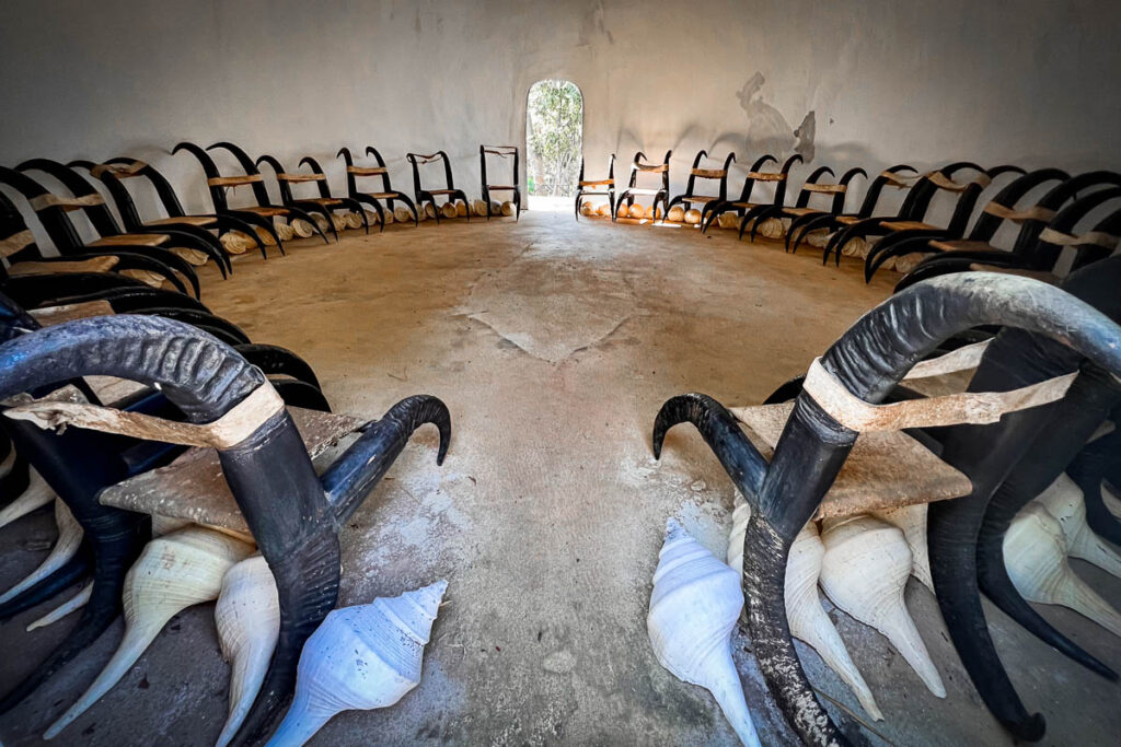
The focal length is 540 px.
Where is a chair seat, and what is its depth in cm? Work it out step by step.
Position in the image: (207, 477)
Edge pixels: (102, 504), (360, 421)
Size in the image = sqrt((360 - 102)^2 + (504 - 421)^2) = 271 px
True size: about 50.8 cm
Depth = focal length * true size / size in the image = 540 * 50.8 / 271 = 101.2 cm
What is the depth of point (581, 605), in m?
1.108
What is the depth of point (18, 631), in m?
1.031
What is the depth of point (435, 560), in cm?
118.3
